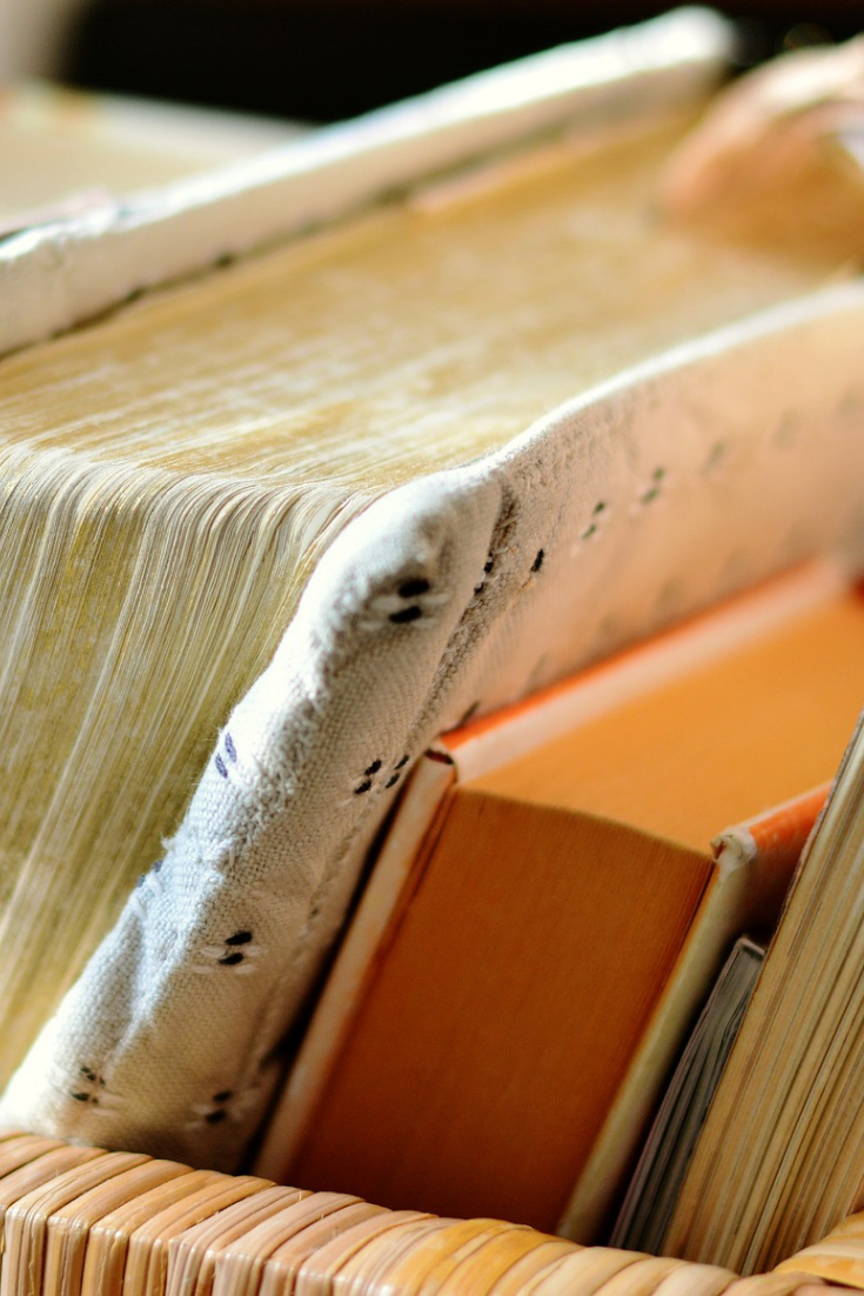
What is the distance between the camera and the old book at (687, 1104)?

26.6 cm

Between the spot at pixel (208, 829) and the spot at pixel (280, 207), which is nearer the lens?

The spot at pixel (208, 829)

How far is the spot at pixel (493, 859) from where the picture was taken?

26.6 cm

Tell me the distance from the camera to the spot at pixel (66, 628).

26.0 cm

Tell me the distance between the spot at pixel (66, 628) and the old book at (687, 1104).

11.2 cm

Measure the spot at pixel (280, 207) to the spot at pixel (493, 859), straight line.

14.6 cm

